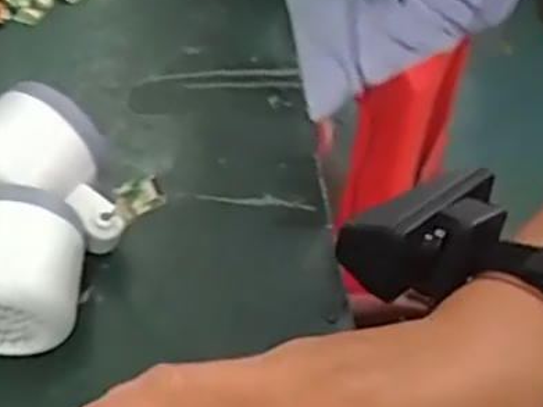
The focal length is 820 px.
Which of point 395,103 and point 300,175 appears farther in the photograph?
point 395,103

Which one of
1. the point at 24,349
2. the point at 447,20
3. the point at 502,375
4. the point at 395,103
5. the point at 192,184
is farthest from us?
the point at 395,103

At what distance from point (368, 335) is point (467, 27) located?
61.4 cm

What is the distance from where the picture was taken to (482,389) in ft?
0.884

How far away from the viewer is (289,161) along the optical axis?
1.391ft

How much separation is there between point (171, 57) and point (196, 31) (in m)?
0.023

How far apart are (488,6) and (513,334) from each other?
23.86 inches

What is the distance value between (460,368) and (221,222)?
0.171 meters

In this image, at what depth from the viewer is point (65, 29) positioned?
0.471 meters

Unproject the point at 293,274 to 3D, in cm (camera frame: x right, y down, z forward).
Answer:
(1.1, 3.6, 41.9)

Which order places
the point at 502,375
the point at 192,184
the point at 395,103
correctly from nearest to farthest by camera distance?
the point at 502,375, the point at 192,184, the point at 395,103

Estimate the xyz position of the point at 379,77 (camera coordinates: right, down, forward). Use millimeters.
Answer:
(102, -121, 813)

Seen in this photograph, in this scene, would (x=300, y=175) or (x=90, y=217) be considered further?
(x=300, y=175)

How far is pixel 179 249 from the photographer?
423 millimetres

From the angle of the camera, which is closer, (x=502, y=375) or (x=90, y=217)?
(x=502, y=375)

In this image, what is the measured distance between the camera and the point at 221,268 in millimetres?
427

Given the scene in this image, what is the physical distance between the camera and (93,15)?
480mm

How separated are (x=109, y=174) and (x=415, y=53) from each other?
48.0 cm

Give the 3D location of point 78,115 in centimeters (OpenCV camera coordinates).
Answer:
(-8.8, -4.0, 36.6)

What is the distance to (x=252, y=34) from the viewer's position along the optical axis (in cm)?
47.2

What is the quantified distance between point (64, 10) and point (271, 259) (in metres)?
0.197

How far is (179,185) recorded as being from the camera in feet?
1.337

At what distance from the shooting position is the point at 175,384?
24.4 centimetres
